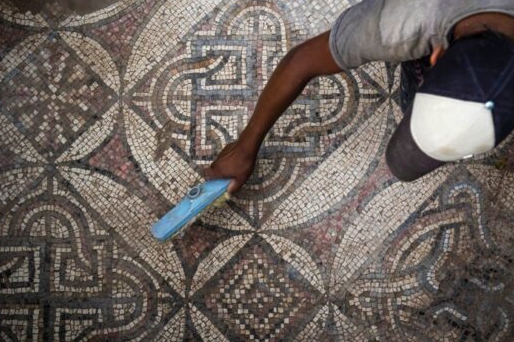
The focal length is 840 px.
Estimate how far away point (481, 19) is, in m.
1.293
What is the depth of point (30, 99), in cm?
180.8
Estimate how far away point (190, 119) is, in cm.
181.0
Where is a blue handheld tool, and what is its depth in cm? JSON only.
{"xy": [191, 208], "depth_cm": 171.2}
